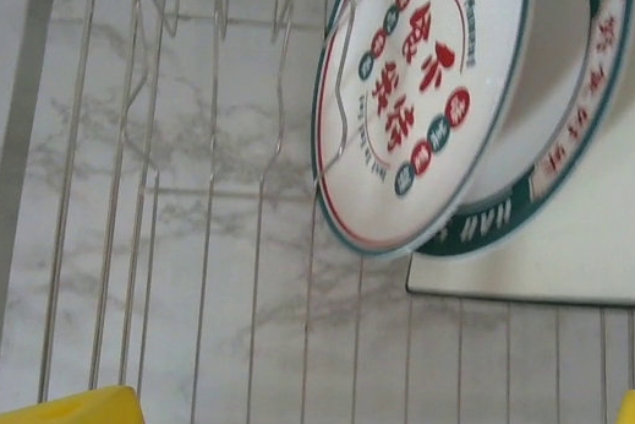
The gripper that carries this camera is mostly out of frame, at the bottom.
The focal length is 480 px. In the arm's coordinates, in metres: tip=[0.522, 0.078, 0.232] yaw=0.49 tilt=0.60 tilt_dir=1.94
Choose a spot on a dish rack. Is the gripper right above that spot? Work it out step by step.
Dish rack: at (386, 401)
Where the gripper would land: (352, 341)
Gap right in the picture ≈ 0.021 m
Gap up in the picture ≈ -0.036 m
Picture right, in the arm's axes = (cos(yaw), sin(yaw)) = (cos(0.49), sin(0.49)) = (0.882, 0.471)
Picture up, in the arm's axes = (-sin(yaw), cos(yaw)) = (-0.471, 0.882)
Move = gap right × picture right + gap up × picture up = 0.021 × (0.882, 0.471) + (-0.036) × (-0.471, 0.882) = (0.035, -0.022) m
New position = tip + move = (0.522, 0.078) + (0.035, -0.022) = (0.557, 0.056) m
Length of the move = √(0.035² + (-0.022)²) = 0.041 m
Lined up (within 0.02 m)? 0.041 ≥ 0.02, so no
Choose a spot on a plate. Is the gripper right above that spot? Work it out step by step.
Plate: at (423, 48)
Where the gripper would land: (352, 341)
Gap right in the picture ≈ 0.028 m
Gap up in the picture ≈ 0.138 m
Picture right, in the arm's axes = (cos(yaw), sin(yaw)) = (cos(0.49), sin(0.49)) = (0.882, 0.471)
Picture up, in the arm's axes = (-sin(yaw), cos(yaw)) = (-0.471, 0.882)
Move = gap right × picture right + gap up × picture up = 0.028 × (0.882, 0.471) + 0.138 × (-0.471, 0.882) = (-0.040, 0.135) m
New position = tip + move = (0.522, 0.078) + (-0.040, 0.135) = (0.482, 0.213) m
Length of the move = √((-0.040)² + 0.135²) = 0.141 m
Lined up (within 0.02 m)? 0.141 ≥ 0.02, so no
